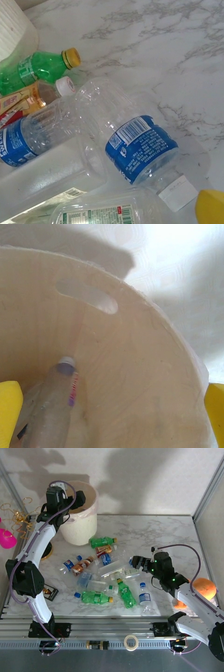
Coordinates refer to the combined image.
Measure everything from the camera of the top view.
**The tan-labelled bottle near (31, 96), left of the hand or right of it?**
Left

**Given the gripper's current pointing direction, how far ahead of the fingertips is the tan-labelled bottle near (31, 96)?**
0.226 meters

